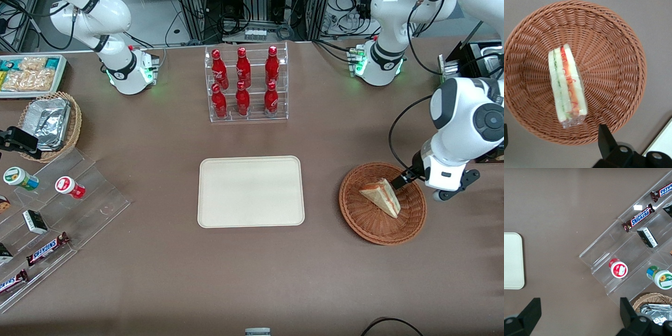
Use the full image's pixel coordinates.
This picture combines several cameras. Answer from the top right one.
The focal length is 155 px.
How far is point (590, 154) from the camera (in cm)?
40.2
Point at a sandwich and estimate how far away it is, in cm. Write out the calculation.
Position in the image: (567, 86)
Endpoints: (552, 88), (582, 83)
Size in the image = √((582 - 552)² + (88 - 83)²) = 30 px
True size ≈ 5.2 cm
Distance = focal length × true size / size in the image = 155 × 5.2 / 30 = 26.9 cm
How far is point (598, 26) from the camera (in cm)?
31.0
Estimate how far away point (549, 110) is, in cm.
36.7
